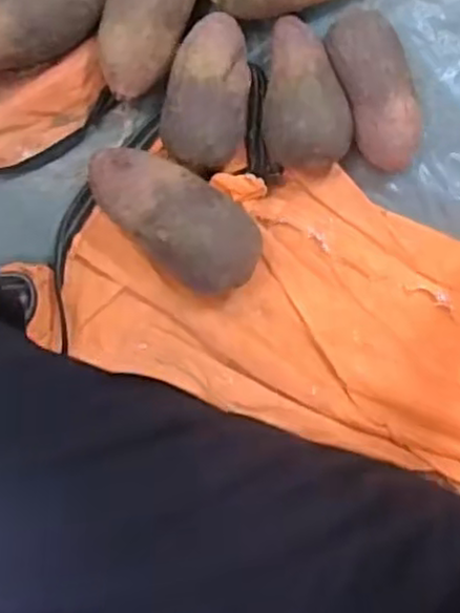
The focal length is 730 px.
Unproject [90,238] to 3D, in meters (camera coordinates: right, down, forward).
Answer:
(-0.124, -0.063, 0.679)

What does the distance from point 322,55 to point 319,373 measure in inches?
11.43

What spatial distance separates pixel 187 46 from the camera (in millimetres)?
611

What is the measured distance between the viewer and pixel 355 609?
0.359 meters

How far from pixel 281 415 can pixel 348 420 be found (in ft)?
0.200

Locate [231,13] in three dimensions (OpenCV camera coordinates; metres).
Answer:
(-0.001, -0.256, 0.612)

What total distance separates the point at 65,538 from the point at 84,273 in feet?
1.264

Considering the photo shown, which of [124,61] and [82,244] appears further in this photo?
[82,244]

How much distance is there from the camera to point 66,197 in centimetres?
68.5

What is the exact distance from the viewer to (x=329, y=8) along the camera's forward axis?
0.656 metres

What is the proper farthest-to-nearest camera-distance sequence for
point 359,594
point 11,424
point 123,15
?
1. point 123,15
2. point 359,594
3. point 11,424

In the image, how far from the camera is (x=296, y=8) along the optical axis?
0.621 m

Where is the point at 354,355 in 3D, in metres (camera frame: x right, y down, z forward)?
(0.117, 0.044, 0.695)

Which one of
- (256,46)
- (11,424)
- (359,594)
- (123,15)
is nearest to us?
(11,424)

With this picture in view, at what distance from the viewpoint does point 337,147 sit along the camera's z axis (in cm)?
63.0

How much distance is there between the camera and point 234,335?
68.8cm

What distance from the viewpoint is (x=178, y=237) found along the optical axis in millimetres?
608

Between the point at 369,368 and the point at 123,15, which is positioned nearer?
the point at 123,15

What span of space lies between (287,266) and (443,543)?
0.355m

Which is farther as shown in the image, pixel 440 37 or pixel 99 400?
pixel 440 37

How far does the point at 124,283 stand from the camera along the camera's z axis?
678 millimetres

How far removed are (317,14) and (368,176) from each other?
0.538 feet

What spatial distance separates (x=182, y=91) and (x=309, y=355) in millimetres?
266
